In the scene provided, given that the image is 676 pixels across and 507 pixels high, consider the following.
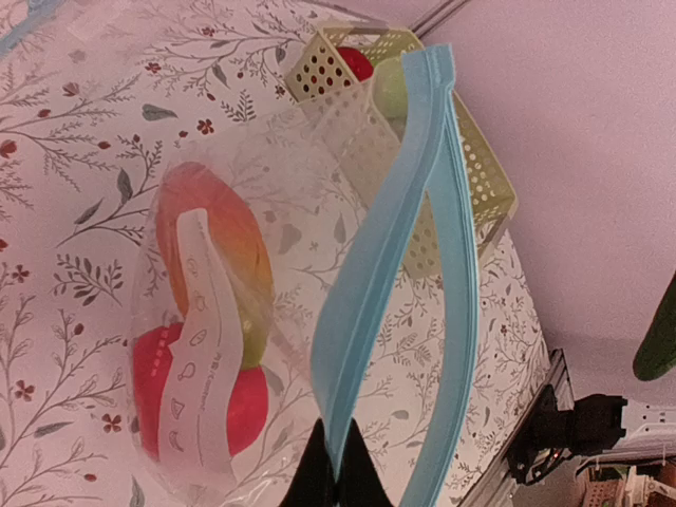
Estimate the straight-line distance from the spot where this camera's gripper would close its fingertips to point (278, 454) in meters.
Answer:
0.19

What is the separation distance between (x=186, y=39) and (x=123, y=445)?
0.36 metres

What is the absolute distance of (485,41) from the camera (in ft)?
1.94

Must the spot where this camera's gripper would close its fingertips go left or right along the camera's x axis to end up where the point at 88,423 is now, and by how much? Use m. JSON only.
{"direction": "left", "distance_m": 0.157}

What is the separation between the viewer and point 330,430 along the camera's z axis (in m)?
0.08

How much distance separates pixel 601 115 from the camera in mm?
473

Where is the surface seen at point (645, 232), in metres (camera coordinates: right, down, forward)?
(0.537, -0.027, 0.461)

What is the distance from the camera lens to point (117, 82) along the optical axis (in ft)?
0.82

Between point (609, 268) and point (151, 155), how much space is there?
0.71 meters

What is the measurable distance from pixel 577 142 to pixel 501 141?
0.15 m

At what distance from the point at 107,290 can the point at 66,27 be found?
253 millimetres

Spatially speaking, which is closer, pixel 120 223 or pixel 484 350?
pixel 120 223

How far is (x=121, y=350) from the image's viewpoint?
20.4 cm

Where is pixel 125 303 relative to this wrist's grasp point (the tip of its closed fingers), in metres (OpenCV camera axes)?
(-0.142, -0.015, 0.121)

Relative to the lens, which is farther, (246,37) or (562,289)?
(562,289)

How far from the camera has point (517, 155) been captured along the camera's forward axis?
61.3 cm

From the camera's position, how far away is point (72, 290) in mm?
194

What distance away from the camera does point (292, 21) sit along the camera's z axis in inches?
16.33

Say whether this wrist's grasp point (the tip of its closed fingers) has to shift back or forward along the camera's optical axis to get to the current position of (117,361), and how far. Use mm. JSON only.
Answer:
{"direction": "forward", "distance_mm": 106}

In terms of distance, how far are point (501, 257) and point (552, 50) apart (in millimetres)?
394

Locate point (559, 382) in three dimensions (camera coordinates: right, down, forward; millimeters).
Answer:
(441, 263, 580)

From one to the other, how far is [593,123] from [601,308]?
34.2 cm

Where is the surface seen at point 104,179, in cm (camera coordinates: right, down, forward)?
(-17.1, -5.2, 22.8)

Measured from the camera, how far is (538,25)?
0.50m

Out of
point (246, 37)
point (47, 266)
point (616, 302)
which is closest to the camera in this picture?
point (47, 266)

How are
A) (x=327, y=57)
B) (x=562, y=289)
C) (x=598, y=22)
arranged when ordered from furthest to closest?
(x=562, y=289), (x=598, y=22), (x=327, y=57)

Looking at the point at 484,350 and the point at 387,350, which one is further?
the point at 484,350
